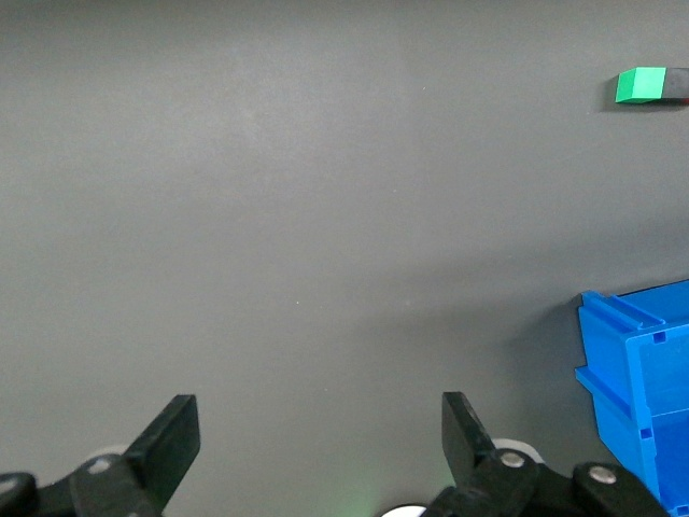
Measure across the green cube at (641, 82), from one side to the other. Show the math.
Real size ≈ 4.1 cm
Edge pixels: (641, 67), (641, 102)
Size in the image = 102 − 67 = 35 px
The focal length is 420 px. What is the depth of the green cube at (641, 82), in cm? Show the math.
Distance = focal length × real size / size in the image = 420 × 4.1 / 35 = 49.2 cm
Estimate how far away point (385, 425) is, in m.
0.649
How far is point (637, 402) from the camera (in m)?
0.465
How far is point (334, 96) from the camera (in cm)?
54.4
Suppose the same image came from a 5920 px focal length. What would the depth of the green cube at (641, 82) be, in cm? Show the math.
Distance = focal length × real size / size in the image = 5920 × 4.1 / 35 = 693.5 cm
